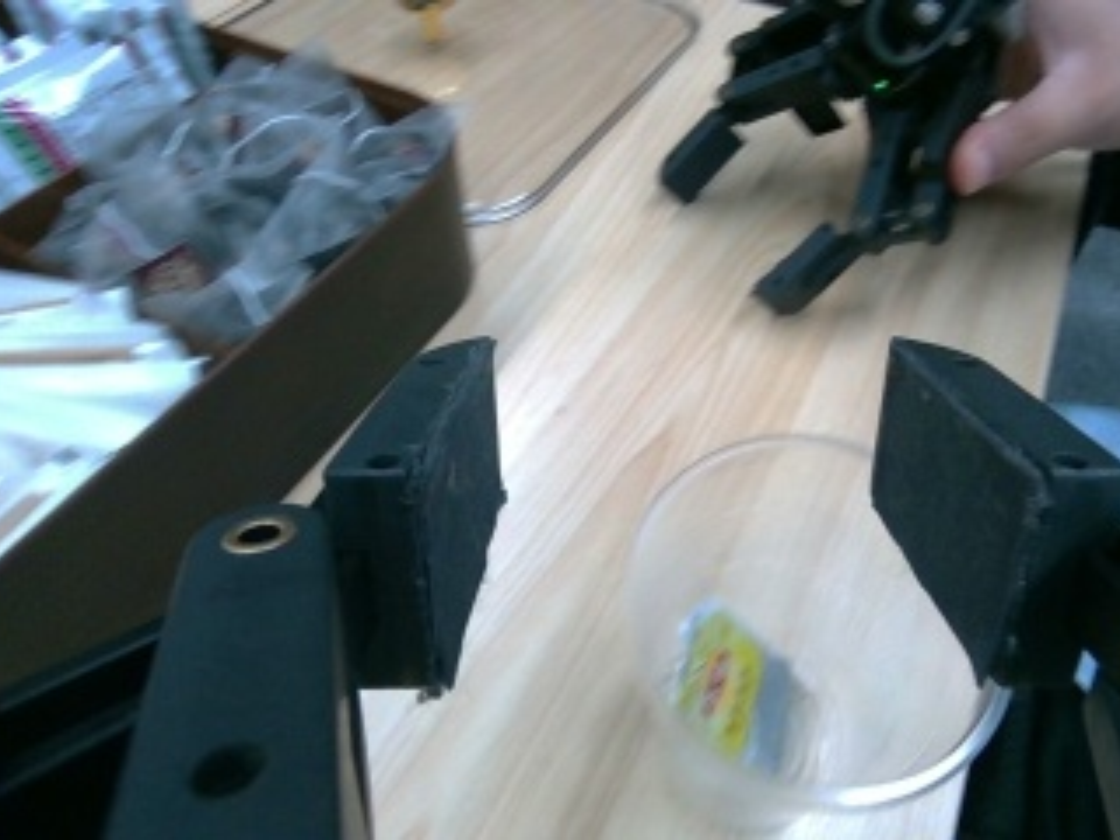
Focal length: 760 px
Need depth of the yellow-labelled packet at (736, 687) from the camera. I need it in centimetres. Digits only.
21.6

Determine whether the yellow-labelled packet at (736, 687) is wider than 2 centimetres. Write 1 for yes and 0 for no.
1

